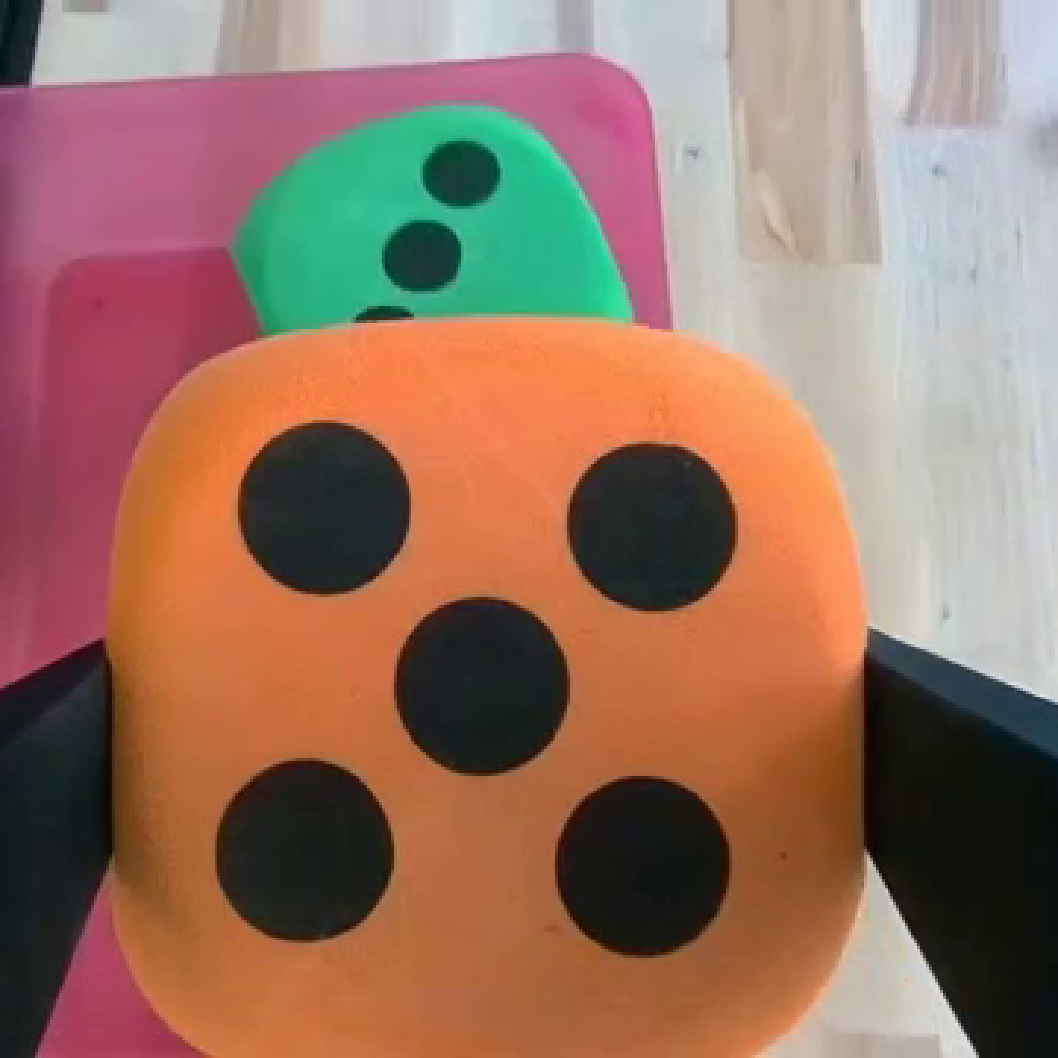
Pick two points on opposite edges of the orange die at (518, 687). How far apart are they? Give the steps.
Actual size: about 7.4 cm
Edge pixels: (116, 690), (859, 686)
Size in pixels = sqrt((859 - 116)^2 + (690 - 686)^2) = 743 px
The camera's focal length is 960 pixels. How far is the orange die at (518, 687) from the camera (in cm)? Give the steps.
Distance = focal length * actual size / size in pixels = 960 * 7.4 / 743 = 9.6 cm
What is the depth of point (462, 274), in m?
0.205
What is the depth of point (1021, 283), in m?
0.285
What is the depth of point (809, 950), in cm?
9.3
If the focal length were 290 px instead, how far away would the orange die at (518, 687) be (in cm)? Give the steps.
Distance = focal length * actual size / size in pixels = 290 * 7.4 / 743 = 2.9 cm
